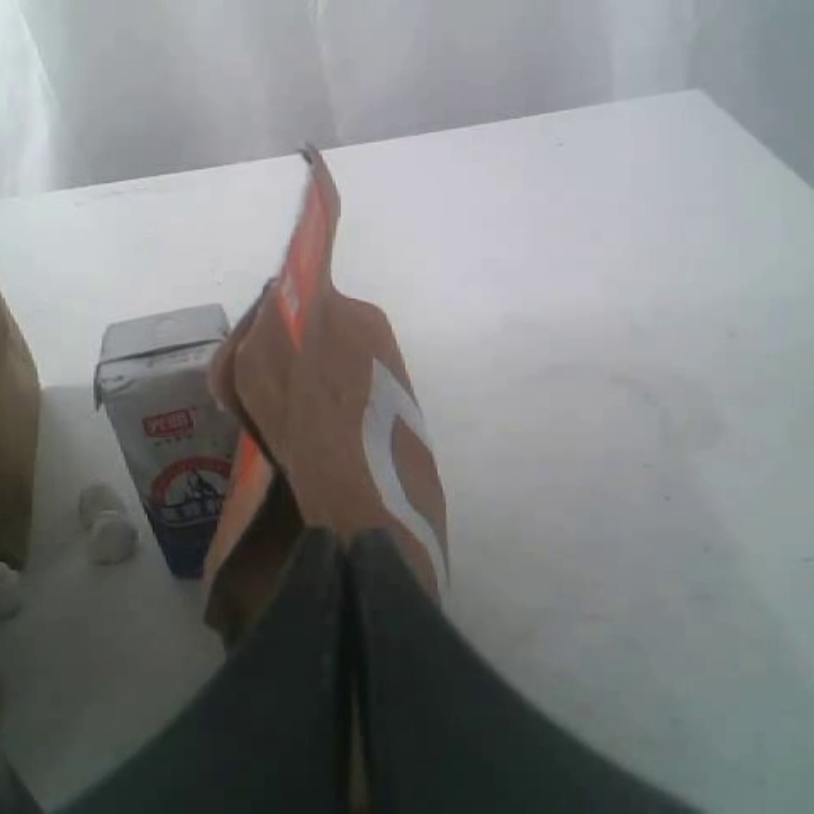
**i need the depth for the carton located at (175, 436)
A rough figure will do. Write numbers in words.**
thirty centimetres

